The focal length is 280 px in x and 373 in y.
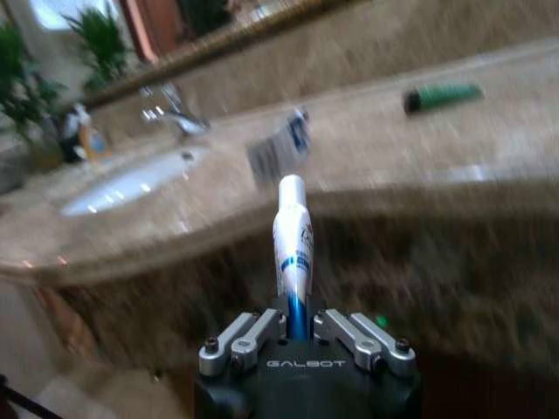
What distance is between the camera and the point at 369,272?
15.11 inches

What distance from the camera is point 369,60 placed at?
0.62 meters

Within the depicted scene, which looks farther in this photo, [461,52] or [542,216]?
[461,52]

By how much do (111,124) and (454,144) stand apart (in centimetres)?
128.1

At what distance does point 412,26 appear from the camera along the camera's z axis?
0.56 meters

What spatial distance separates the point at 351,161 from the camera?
0.37 m

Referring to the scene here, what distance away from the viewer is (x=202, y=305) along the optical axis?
1.472 feet

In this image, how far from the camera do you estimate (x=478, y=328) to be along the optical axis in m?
0.35

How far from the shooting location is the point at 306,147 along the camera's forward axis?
17.10 inches

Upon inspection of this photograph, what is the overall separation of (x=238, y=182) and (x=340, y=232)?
16.5cm

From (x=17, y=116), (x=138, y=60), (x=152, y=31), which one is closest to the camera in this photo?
(x=17, y=116)

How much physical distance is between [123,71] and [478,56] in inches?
56.82

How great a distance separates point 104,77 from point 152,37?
150.5 cm

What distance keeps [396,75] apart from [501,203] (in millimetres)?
405

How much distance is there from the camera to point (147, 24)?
2554 millimetres

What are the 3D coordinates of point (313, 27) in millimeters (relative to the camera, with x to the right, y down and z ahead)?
(73, -325, 654)

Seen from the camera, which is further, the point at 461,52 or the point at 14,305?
the point at 14,305

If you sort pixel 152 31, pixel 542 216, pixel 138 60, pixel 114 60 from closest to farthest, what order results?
1. pixel 542 216
2. pixel 114 60
3. pixel 138 60
4. pixel 152 31

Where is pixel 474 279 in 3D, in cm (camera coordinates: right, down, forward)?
(22.3, 5.6, 32.6)

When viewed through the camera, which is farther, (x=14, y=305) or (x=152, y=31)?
(x=152, y=31)

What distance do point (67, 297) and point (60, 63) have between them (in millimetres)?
1398

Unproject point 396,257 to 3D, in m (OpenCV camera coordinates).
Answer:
(0.145, 0.040, 0.360)

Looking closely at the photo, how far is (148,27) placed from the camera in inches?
101.07
